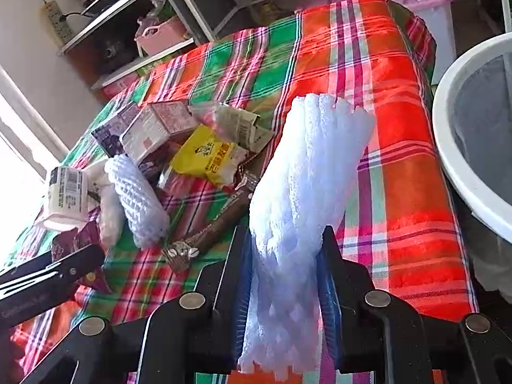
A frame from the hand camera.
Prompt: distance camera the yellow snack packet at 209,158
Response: 0.253 metres

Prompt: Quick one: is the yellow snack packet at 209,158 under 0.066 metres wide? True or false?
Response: True

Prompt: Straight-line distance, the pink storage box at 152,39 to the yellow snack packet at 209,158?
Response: 1.061 metres

